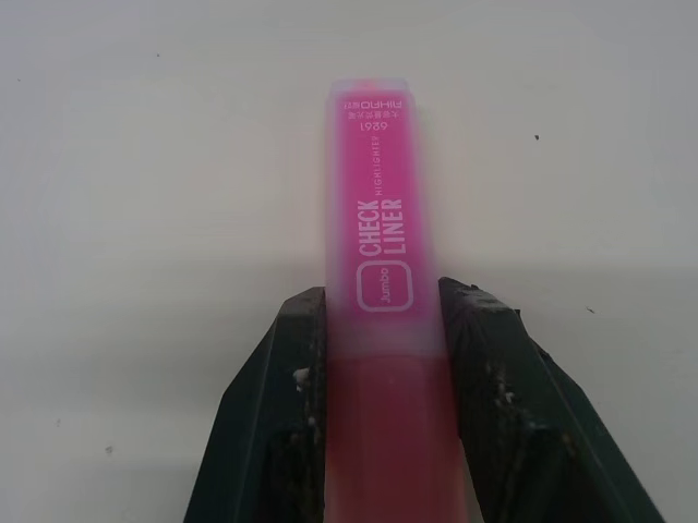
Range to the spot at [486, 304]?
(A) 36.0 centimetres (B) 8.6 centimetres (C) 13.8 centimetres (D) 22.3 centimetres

(B)

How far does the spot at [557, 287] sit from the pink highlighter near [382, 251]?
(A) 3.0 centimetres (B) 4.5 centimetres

(B)

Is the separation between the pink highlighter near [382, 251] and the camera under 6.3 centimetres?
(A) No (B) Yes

(A)

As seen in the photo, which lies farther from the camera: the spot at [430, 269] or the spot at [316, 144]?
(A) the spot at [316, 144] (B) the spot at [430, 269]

(A)

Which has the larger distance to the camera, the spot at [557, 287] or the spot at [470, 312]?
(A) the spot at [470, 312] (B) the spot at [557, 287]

(B)

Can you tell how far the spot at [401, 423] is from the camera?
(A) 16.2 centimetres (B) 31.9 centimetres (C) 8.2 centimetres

(C)

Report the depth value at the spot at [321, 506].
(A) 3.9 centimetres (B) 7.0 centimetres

(B)

